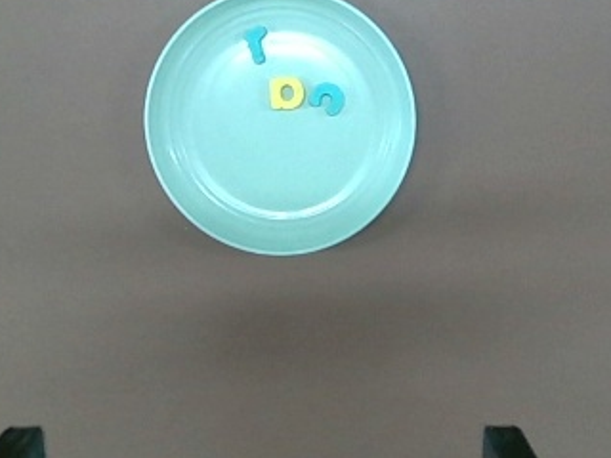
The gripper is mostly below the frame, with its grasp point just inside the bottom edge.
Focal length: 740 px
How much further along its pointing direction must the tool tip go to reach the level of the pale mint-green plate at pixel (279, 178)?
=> 40.3 cm.
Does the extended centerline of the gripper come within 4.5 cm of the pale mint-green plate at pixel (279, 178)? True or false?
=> True.
